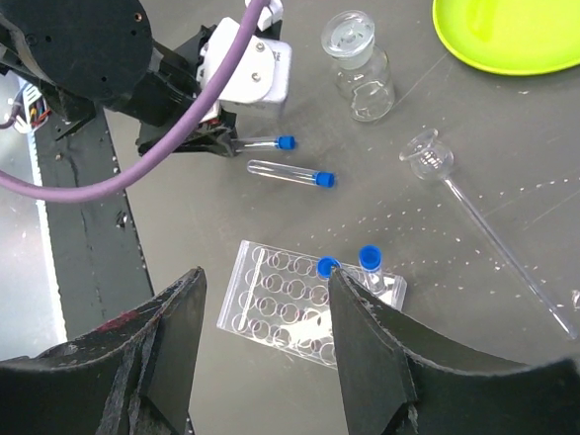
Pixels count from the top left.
To push the lime-green plate located at column 504, row 31 off the farther of the photo's left and right edges, which side of it do I poke, left or right?
A. right
B. left
A. right
If a hook dragged the lime-green plate located at column 504, row 31 horizontally until it lined up with the picture's centre, would it move left or right?
A. left
B. right
A. left
